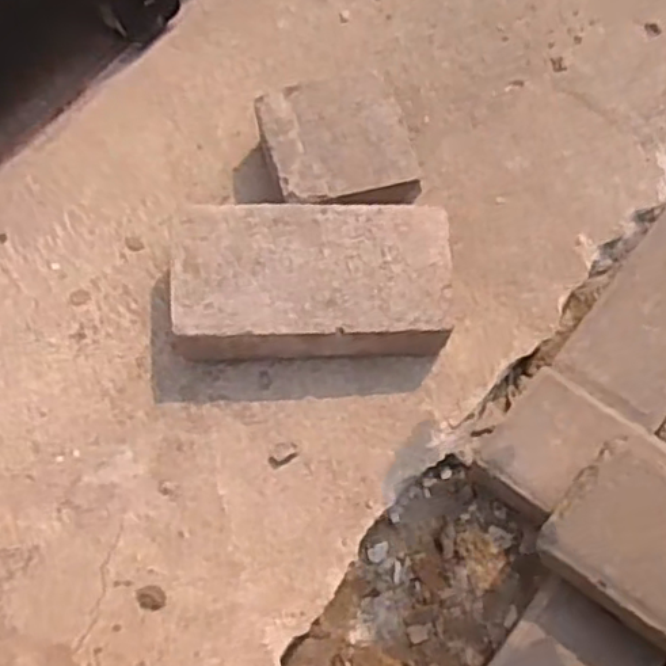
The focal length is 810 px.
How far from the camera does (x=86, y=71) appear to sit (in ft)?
2.438

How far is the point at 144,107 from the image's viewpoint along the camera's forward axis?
0.736 metres

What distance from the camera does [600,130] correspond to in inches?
29.05

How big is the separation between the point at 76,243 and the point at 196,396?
15.8cm

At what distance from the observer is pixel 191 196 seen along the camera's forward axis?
714 mm

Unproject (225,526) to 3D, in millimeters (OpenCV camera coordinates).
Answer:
(-78, 148, 612)

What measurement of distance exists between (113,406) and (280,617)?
0.675 ft

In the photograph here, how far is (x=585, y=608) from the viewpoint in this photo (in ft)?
1.828

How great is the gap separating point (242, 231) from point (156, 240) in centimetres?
9.8

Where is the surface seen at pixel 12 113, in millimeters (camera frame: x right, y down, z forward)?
(-251, -171, 726)

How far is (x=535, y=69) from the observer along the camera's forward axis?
0.760m

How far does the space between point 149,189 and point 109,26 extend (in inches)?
5.46

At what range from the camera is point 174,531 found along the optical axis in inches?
24.03

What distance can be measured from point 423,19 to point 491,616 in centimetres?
53.5

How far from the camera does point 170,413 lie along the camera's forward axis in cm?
64.4

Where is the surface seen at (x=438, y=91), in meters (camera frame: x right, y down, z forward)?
(0.099, -0.212, 0.752)

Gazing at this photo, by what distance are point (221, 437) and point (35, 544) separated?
5.93 inches

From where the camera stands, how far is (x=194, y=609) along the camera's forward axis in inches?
23.15
